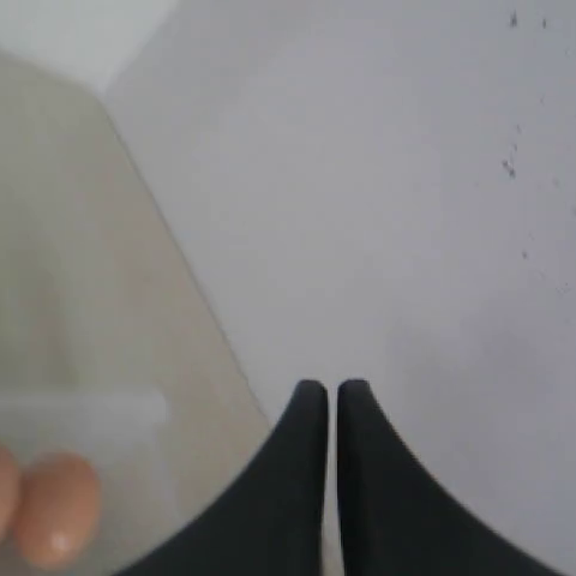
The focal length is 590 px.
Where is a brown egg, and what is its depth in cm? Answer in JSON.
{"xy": [58, 516], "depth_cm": 29.3}
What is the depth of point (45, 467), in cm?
30.4
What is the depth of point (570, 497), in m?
0.41
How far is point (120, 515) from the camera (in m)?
0.35
